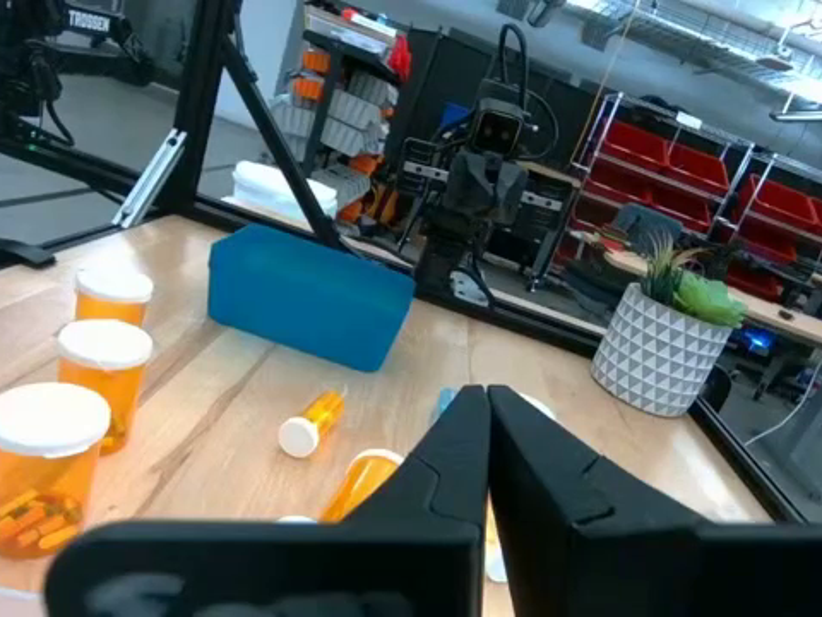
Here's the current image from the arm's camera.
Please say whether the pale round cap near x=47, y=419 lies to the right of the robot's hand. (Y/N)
N
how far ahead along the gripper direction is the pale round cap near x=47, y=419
About 10.5 cm along the axis.
